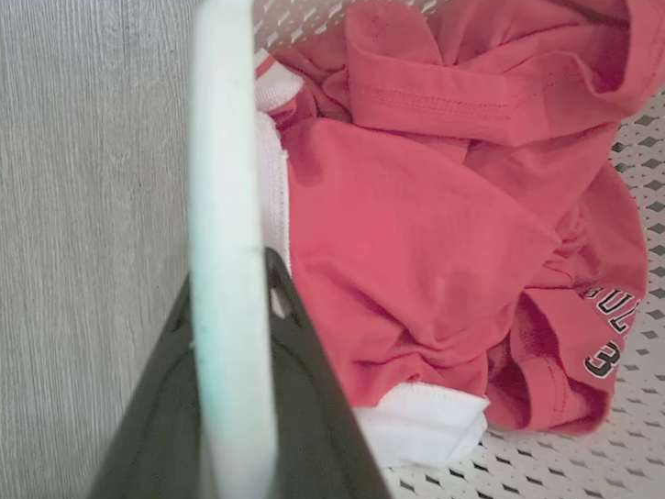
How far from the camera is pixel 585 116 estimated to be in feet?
0.659

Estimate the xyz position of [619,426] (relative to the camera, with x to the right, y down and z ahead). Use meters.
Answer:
(0.129, 0.080, 0.234)

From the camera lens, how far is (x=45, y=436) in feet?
1.211

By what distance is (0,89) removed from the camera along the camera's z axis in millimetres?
309

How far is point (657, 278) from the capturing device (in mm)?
273

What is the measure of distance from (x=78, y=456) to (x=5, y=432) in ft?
0.220

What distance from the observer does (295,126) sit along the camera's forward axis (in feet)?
0.588

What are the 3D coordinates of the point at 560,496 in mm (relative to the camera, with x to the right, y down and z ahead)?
(88, 96, 200)

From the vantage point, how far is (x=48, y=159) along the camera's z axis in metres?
0.334

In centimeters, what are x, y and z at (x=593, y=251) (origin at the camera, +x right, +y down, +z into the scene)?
(13.8, 0.0, 26.5)

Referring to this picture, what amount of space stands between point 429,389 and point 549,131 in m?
0.120

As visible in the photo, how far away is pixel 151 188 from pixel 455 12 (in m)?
0.288

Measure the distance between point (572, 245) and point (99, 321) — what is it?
35.6cm

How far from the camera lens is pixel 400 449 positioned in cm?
19.8

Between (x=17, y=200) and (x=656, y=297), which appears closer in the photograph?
(x=656, y=297)

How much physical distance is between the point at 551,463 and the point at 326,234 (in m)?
0.145

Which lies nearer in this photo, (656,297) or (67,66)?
(656,297)

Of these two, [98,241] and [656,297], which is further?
[98,241]

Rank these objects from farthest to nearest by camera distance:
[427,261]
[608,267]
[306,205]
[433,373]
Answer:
[608,267] > [433,373] > [427,261] > [306,205]

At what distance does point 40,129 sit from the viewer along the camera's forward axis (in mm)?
327

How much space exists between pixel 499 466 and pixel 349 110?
164 mm

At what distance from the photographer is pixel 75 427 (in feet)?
1.246

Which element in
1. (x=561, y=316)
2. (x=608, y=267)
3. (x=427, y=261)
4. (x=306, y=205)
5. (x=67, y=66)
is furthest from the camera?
(x=67, y=66)
